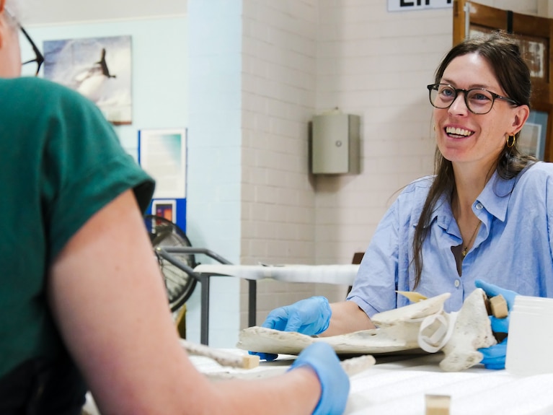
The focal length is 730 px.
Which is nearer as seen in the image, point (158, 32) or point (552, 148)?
point (552, 148)

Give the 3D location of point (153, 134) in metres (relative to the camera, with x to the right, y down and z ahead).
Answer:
(-1.07, -0.63, 6.34)

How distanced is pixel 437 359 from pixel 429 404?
23.4 inches

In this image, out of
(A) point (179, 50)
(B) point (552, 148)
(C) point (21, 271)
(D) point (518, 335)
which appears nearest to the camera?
(C) point (21, 271)

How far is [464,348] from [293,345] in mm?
279

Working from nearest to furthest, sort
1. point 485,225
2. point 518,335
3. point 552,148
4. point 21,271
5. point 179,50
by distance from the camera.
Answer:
point 21,271
point 518,335
point 485,225
point 552,148
point 179,50

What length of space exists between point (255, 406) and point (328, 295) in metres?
4.46

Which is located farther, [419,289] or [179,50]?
[179,50]

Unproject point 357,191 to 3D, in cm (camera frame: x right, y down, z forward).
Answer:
(56, -11, 506)

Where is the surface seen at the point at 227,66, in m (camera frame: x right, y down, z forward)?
(-0.31, -0.88, 4.57)

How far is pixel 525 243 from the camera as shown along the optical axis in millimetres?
1654

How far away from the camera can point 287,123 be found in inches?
195

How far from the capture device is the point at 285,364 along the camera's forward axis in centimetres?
125

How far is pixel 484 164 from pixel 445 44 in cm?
330

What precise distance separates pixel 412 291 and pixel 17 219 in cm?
134

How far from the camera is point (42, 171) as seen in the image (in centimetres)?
57

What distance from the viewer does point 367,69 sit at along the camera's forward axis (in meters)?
5.05

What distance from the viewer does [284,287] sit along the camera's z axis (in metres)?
4.84

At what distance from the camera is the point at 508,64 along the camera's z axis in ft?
6.03

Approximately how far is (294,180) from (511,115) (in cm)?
318

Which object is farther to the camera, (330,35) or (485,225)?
(330,35)

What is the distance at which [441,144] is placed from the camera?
6.09 ft

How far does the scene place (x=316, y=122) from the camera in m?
5.07
